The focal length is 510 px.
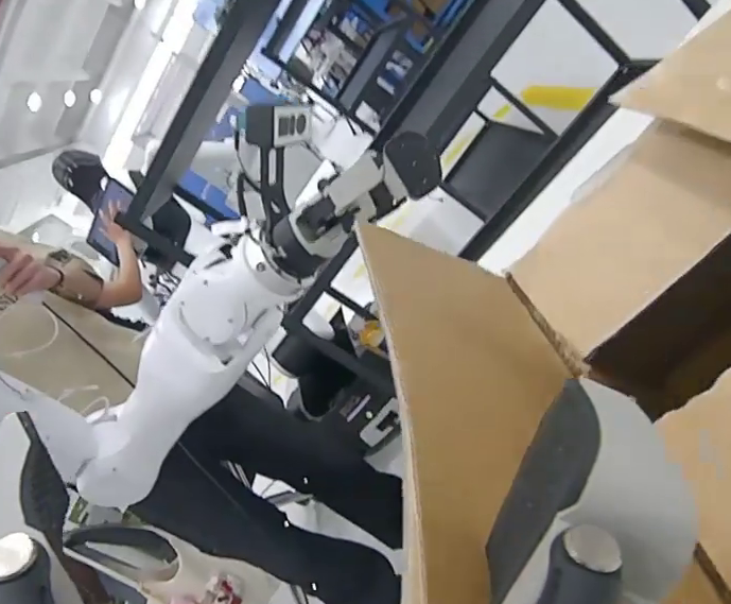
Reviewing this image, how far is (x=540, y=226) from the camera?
688mm

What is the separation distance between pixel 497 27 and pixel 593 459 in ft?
2.83

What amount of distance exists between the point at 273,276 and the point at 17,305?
26.39 inches

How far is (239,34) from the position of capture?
2.616 feet

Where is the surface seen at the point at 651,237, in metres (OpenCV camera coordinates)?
(0.156, -0.033, 0.298)

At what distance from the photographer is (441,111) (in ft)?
2.64

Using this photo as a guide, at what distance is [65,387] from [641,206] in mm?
911

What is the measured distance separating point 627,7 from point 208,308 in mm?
2147

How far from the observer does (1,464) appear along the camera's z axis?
91mm

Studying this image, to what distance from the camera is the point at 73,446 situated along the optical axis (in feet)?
1.94

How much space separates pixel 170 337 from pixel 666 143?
0.48 metres

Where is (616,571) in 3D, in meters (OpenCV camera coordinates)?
(0.036, 0.039, 0.072)

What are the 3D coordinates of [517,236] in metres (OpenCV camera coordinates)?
(0.203, -0.080, 0.727)

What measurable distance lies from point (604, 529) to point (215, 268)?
1.624 feet

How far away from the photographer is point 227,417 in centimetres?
105.0

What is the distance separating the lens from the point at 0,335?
2.772 ft

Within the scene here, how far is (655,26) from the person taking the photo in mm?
1801

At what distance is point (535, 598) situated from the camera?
0.07 m
